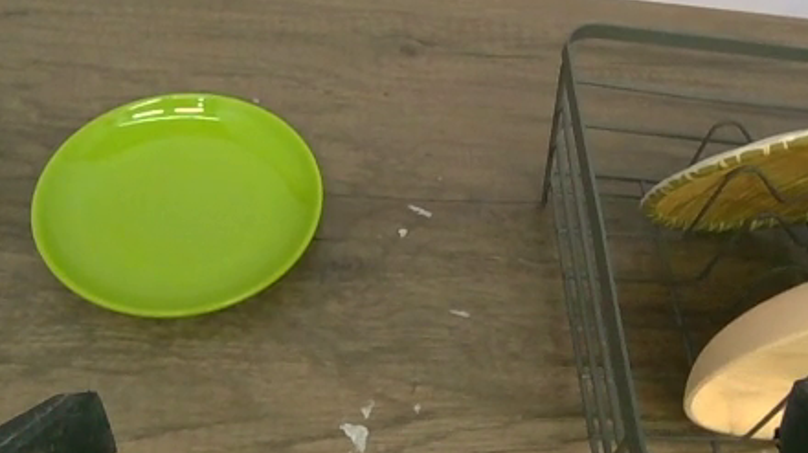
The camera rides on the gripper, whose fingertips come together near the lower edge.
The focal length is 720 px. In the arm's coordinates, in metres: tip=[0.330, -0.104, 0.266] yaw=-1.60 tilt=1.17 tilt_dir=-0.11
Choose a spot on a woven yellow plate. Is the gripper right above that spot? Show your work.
Woven yellow plate: at (807, 175)
Where the gripper would land: below the image
Gap right in the image ≈ 0.213 m
Gap up in the image ≈ 0.201 m
Image right, in the arm's axes = (cos(yaw), sin(yaw)) = (cos(-1.60), sin(-1.60)) = (-0.029, -1.000)
Image up, in the arm's axes = (-sin(yaw), cos(yaw)) = (1.000, -0.029)
Move = gap right × image right + gap up × image up = 0.213 × (-0.029, -1.000) + 0.201 × (1.000, -0.029) = (0.195, -0.219) m
Target = tip + move = (0.330, -0.104) + (0.195, -0.219) = (0.525, -0.323) m
Distance to move = √(0.195² + (-0.219)²) = 0.293 m
Lined up (within 0.02 m)? 0.293 ≥ 0.02, so no
